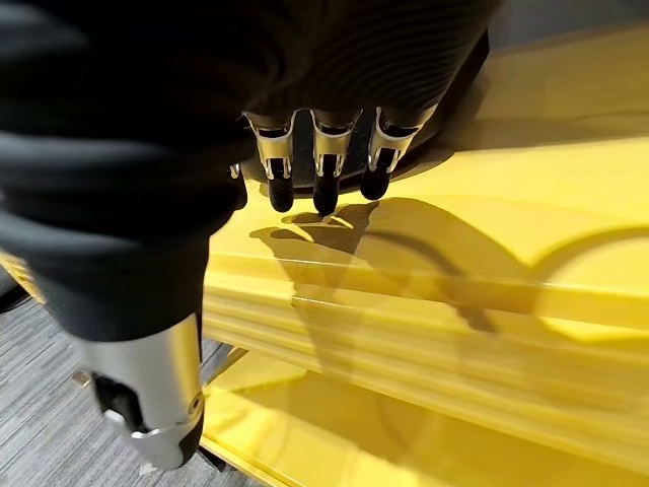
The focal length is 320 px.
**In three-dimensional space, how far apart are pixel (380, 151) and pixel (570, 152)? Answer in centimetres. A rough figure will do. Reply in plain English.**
The vector from pixel (380, 151) to pixel (570, 152) has a length of 10 cm.

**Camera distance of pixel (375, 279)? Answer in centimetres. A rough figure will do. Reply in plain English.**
Along the camera's viewing axis, pixel (375, 279) is 14 cm out.

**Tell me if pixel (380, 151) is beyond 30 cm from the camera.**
No.

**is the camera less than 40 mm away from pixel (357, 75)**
No.

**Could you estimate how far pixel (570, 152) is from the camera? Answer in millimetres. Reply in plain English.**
Pixel (570, 152) sits 160 mm from the camera.

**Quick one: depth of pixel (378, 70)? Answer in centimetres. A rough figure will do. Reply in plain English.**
The camera is separated from pixel (378, 70) by 7 cm.

